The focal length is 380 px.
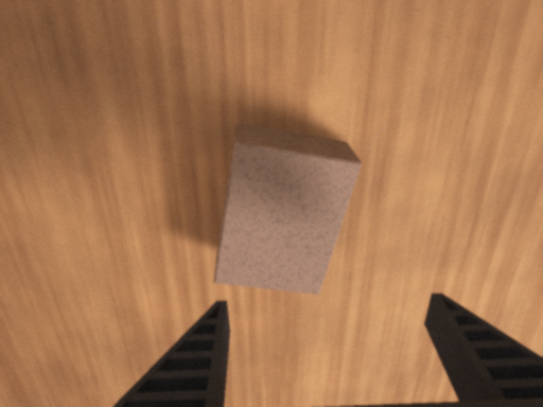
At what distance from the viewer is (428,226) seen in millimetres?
204

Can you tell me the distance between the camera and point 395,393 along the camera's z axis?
27.0 cm

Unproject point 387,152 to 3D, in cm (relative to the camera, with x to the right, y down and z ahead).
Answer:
(5.6, -2.5, 18.2)

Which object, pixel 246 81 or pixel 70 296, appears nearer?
pixel 246 81

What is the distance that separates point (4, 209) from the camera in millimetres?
184

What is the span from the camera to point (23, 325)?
219mm

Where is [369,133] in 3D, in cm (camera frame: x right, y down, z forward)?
(4.6, -3.3, 17.7)

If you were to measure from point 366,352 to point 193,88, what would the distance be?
195 mm

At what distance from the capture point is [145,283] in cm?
21.0

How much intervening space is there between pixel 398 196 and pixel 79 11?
164mm

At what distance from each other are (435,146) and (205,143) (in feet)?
0.361

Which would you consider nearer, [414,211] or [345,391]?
[414,211]

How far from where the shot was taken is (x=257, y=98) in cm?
16.6

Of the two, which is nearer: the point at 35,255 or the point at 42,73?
the point at 42,73

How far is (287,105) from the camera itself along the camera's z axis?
0.169m

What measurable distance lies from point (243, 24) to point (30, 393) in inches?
10.32

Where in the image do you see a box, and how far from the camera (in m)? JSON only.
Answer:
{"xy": [283, 209], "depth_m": 0.161}

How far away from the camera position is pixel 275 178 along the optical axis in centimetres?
15.4
